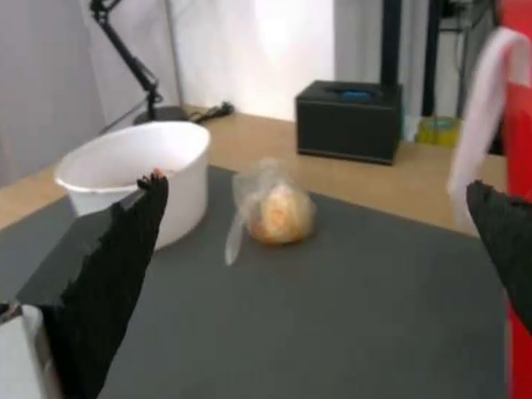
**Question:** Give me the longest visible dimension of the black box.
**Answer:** 8.2in

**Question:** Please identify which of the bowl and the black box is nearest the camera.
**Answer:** the bowl

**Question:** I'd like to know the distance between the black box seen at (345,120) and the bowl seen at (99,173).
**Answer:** 17.8in

